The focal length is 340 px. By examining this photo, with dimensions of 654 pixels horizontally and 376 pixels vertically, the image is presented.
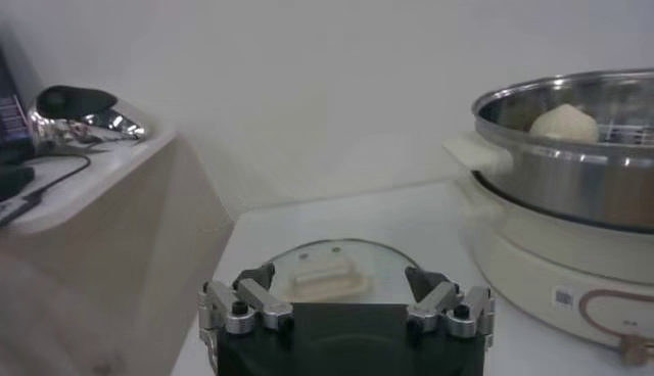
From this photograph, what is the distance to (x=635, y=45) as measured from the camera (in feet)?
1.979

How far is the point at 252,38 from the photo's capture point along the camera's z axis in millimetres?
594

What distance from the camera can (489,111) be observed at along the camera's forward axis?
425mm

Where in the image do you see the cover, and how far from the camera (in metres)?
(337, 270), 0.443 metres

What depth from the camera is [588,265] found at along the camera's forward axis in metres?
0.305

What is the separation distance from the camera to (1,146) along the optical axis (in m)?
0.628

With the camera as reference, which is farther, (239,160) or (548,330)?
(239,160)

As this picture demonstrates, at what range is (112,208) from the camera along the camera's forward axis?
73.0 cm

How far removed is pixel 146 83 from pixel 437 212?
589 millimetres

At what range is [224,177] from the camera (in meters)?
0.706

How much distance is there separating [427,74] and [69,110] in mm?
631

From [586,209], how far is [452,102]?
16.04 inches

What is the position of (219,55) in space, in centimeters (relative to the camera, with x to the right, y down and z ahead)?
(-19.8, -24.1, 60.5)

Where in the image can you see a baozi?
(562, 123)

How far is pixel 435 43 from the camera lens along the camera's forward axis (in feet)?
1.966

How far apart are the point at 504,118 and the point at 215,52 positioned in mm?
490

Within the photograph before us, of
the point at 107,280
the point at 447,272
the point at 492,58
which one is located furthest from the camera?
the point at 107,280

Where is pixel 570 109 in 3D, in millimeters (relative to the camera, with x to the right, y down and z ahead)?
(302, -99, 415)

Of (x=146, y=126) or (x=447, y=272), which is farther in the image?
(x=146, y=126)
